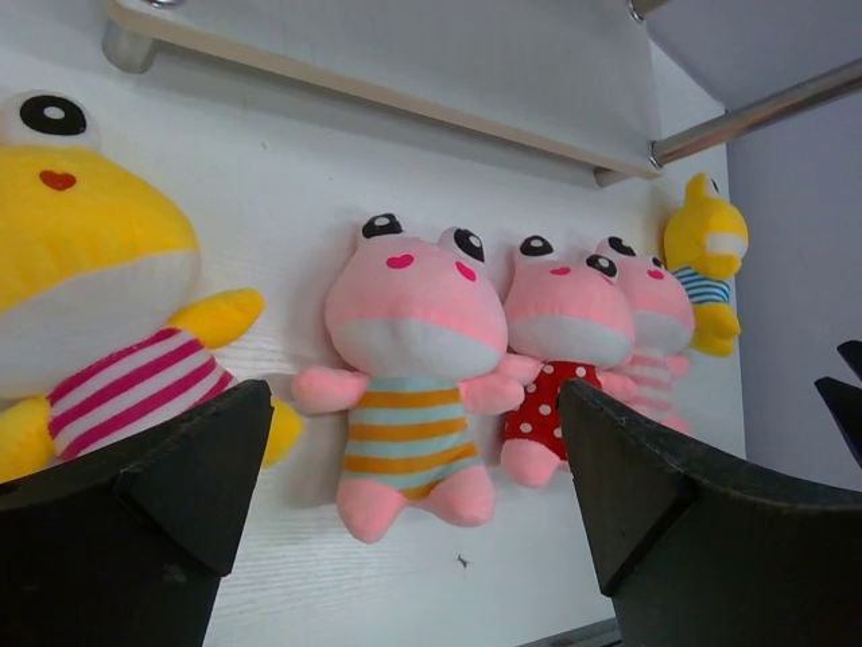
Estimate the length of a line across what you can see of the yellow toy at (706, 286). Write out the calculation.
Real span ≈ 20.7 cm
Edges: (706, 174), (706, 353)
Span in pixels = 353 - 174 = 179 px
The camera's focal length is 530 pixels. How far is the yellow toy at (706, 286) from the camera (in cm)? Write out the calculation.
Depth = focal length · real span / span in pixels = 530 · 20.7 / 179 = 61.3 cm
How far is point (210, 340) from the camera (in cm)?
24.9
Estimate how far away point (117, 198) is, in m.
0.204
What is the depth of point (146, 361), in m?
0.217
